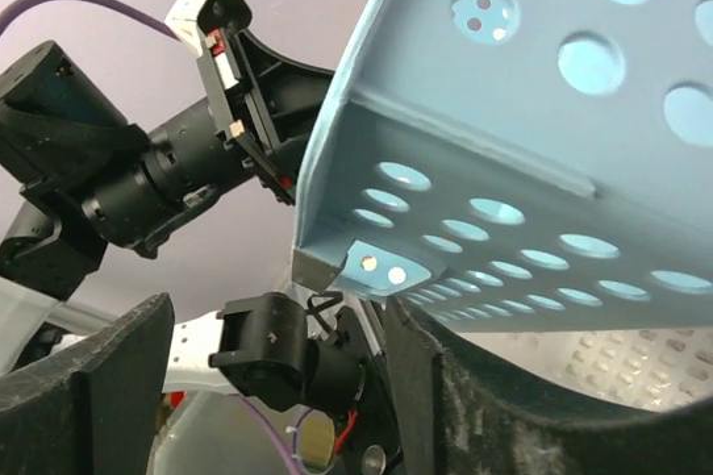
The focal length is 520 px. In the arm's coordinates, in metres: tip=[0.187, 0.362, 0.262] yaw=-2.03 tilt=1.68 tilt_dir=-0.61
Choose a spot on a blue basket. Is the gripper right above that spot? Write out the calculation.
Blue basket: pixel (530, 130)
Where the gripper would land: below the picture
Gap right in the picture ≈ 0.084 m
Gap up in the picture ≈ -0.040 m, after correcting for the viewing angle (in raw pixels, the point is above the landing spot)
Picture right, in the arm's axes = (cos(yaw), sin(yaw)) = (cos(-2.03), sin(-2.03)) = (-0.443, -0.896)
Picture up, in the arm's axes = (-sin(yaw), cos(yaw)) = (0.896, -0.443)
Move = gap right · picture right + gap up · picture up = 0.084 · (-0.443, -0.896) + (-0.040) · (0.896, -0.443) = (-0.073, -0.058) m
New position = tip + move = (0.187, 0.362) + (-0.073, -0.058) = (0.114, 0.304) m
Distance to move = √((-0.073)² + (-0.058)²) = 0.093 m
Lined up (within 0.02 m)? 0.093 ≥ 0.02, so no
